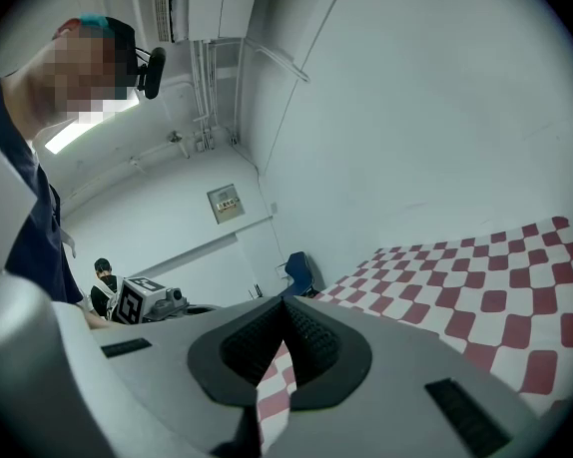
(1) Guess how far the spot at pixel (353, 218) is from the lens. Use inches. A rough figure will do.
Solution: That's 42in.
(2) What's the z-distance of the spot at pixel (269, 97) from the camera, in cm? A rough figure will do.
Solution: It's 126cm away.
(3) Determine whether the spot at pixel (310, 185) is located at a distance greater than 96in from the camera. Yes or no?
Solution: No
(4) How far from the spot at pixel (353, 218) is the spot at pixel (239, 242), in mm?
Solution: About 1903mm.
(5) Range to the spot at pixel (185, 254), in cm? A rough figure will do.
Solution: Close to 218cm.
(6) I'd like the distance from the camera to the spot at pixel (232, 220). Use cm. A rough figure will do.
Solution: That's 244cm.
